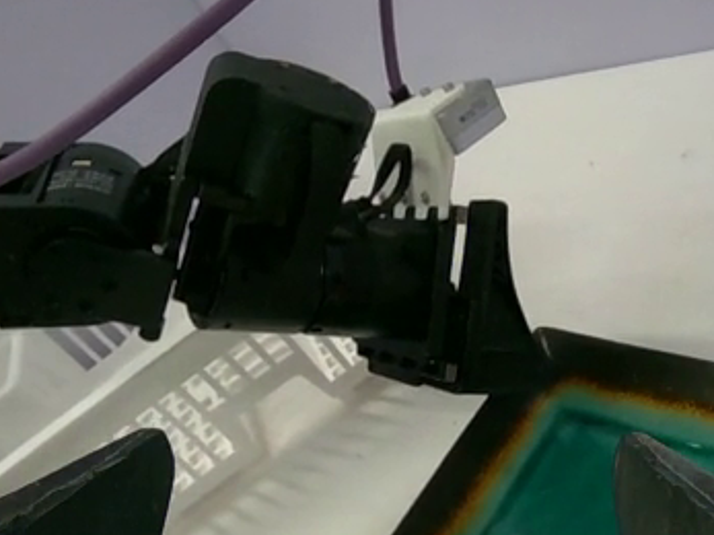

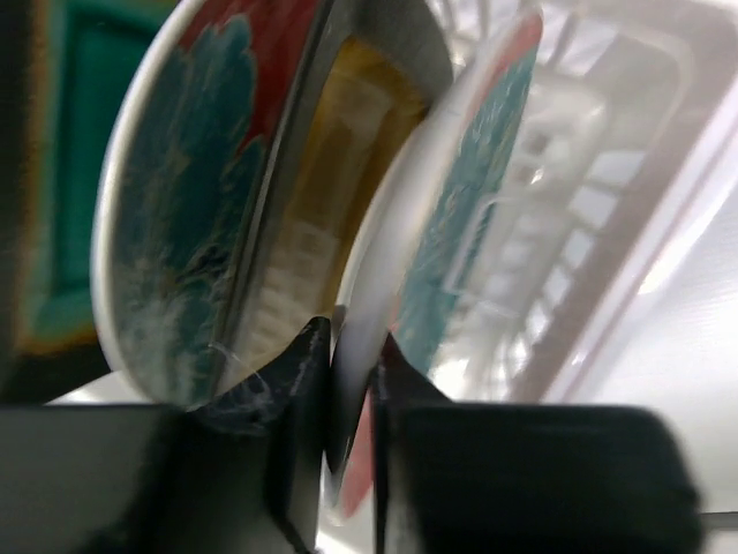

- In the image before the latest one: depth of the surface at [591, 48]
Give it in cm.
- around 78.4 cm
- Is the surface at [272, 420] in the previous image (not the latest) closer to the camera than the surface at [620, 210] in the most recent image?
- no
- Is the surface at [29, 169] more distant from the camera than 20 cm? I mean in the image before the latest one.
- yes
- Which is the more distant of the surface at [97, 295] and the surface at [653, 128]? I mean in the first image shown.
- the surface at [653, 128]
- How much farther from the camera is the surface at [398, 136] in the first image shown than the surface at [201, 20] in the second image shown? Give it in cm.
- 27.5 cm
